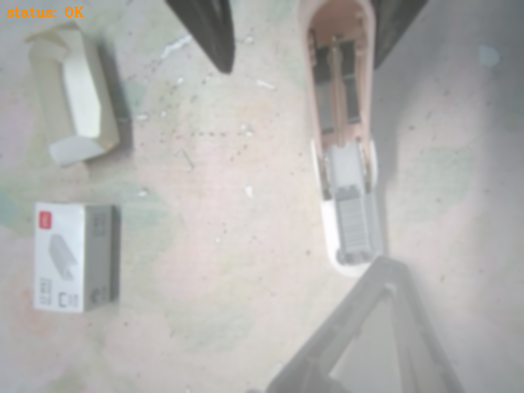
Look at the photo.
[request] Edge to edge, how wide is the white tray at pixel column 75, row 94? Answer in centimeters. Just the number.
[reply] 3.9
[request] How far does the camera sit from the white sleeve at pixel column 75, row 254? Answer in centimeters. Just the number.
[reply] 13.7
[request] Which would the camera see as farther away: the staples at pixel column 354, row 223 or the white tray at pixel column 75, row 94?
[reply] white tray
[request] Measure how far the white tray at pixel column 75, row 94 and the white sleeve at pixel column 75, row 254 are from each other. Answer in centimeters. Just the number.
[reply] 8.7
